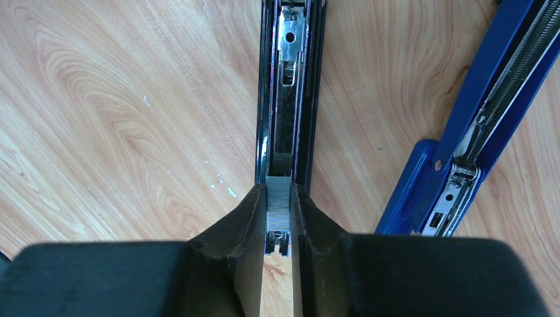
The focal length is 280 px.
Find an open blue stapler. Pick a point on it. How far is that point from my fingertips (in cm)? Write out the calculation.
Where the fingertips would meet: pixel (265, 191), depth: about 14.9 cm
Open blue stapler: pixel (489, 99), depth: about 13.1 cm
Ahead = object depth - fingertip depth = 13.1 - 14.9 = -1.8 cm
Right of the fingertips: about 10.5 cm
Down from the fingertips: about -4.5 cm
Straight-line distance = sqrt(ahead^2 + right^2 + down^2) = sqrt((-1.8)^2 + 10.5^2 + (-4.5)^2) = 11.6 cm
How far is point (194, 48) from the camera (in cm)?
15.6
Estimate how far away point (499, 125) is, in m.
0.136
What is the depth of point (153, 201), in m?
0.203
